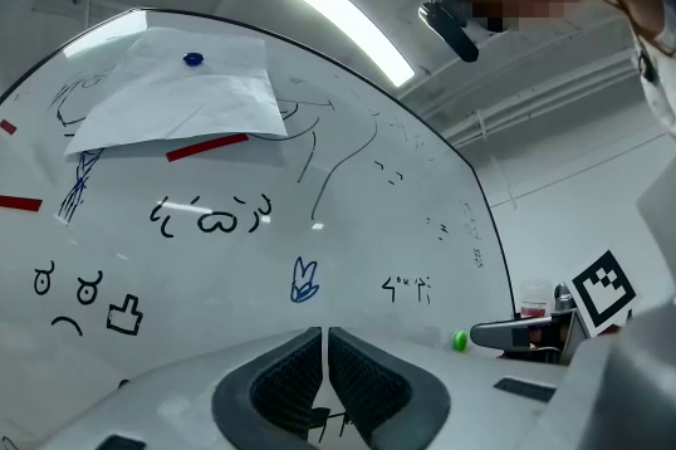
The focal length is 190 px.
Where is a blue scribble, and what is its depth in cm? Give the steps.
Location: (304, 288)
Edges: (303, 302), (307, 264)
Size in the image = √((307 − 303)² + (302 − 264)²) = 38 px
True size ≈ 3.1 cm
Distance = focal length × true size / size in the image = 190 × 3.1 / 38 = 15.5 cm
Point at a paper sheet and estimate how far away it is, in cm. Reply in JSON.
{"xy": [189, 107], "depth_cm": 15.6}
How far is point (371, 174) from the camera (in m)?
0.25
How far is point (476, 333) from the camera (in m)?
0.17
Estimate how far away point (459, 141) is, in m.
1.67
